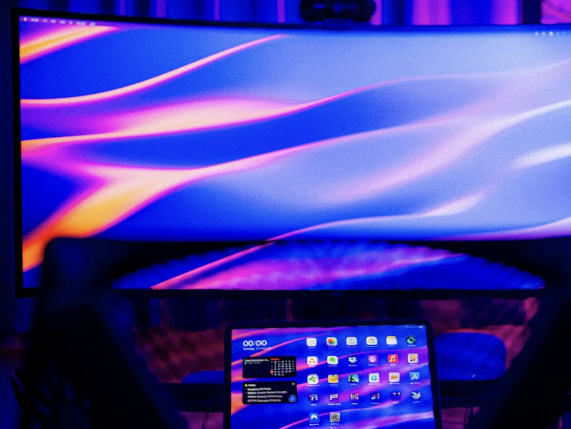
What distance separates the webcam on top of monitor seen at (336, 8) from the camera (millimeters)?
1148
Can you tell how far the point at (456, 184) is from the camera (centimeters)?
111.0
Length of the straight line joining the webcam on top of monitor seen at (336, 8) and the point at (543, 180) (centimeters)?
33.5
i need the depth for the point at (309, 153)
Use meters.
1.100
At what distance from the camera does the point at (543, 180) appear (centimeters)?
111.4
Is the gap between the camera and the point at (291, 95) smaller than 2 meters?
Yes
